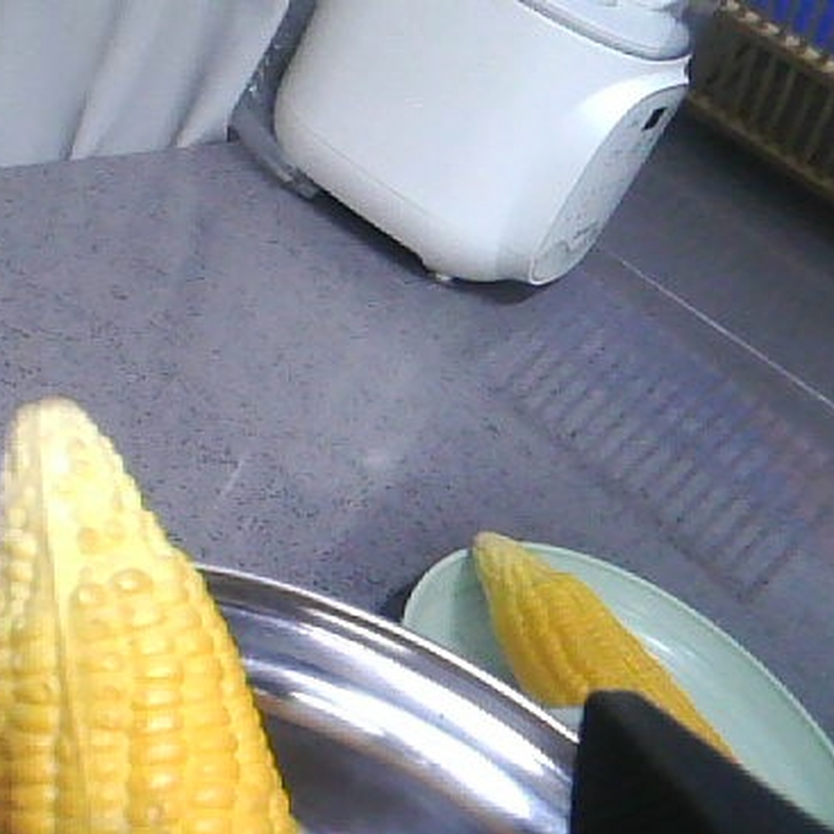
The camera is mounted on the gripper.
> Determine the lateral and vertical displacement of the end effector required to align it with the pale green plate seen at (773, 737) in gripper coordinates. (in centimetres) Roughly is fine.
Right by 21 centimetres, down by 18 centimetres.
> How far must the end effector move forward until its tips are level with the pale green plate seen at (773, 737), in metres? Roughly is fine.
0.28 metres.
